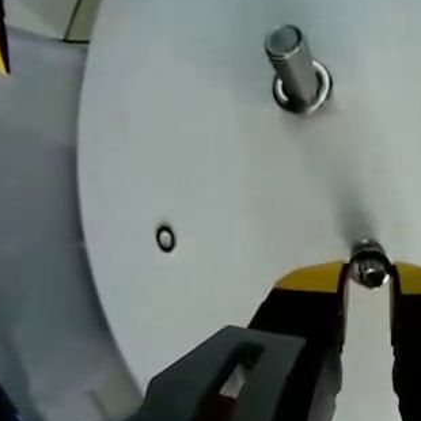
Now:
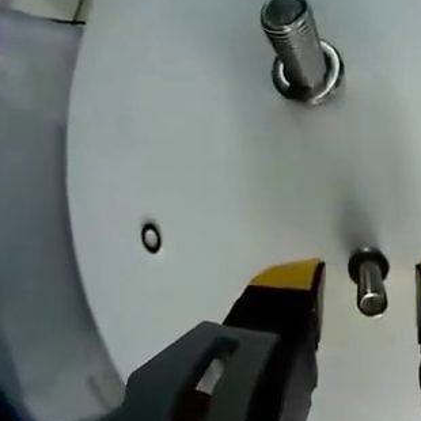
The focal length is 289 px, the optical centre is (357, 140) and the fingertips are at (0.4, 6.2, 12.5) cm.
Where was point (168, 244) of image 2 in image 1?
[182, 244]
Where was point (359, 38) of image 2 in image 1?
[345, 55]
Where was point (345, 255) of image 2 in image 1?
[347, 253]
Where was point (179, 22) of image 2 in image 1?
[182, 42]
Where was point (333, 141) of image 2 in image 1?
[325, 149]
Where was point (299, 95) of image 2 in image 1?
[295, 108]
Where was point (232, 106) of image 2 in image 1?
[236, 118]
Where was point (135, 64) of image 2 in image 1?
[141, 81]
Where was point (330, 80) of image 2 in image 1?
[322, 94]
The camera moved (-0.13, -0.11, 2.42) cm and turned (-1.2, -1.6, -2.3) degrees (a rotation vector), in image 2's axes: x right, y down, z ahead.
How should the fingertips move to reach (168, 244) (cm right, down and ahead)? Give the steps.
Same point in image 1: (182, 244)
Lens distortion: too large to triangulate
Estimated depth ≈ 13.9 cm
Right of the camera ≈ -11.5 cm
Down from the camera ≈ 6.3 cm
Offset = (right, down, depth) - fingertips = (-11.5, 6.3, 13.9) - (0.4, 6.2, 12.5) = (-11.9, 0.1, 1.4) cm
Would the fingertips close on that exact spot? no
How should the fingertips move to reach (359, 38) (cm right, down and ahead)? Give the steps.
Same point in image 1: (345, 55)
Lens distortion: too large to triangulate
Estimated depth ≈ 16.3 cm
Right of the camera ≈ 0.1 cm
Down from the camera ≈ -6.0 cm
Offset = (right, down, depth) - fingertips = (0.1, -6.0, 16.3) - (0.4, 6.2, 12.5) = (-0.3, -12.2, 3.8) cm
Would the fingertips close on that exact spot? no
